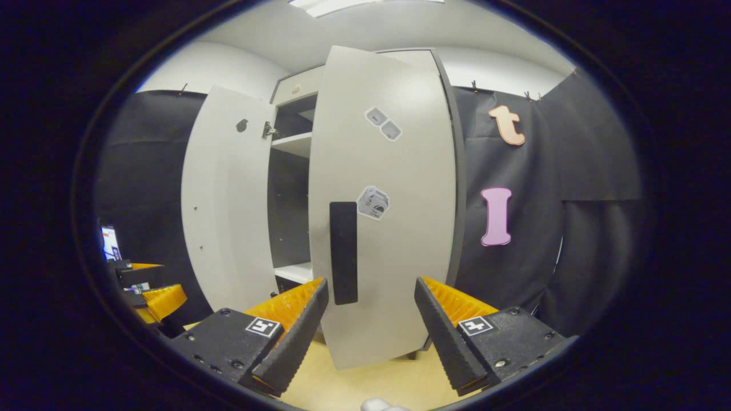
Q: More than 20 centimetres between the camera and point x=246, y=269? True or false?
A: true
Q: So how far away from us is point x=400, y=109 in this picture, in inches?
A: 11.2
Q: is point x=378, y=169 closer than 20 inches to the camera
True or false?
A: true
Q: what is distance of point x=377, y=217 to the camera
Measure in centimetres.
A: 29.3
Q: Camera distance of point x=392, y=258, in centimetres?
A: 30.0
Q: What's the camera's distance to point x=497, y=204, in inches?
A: 28.0
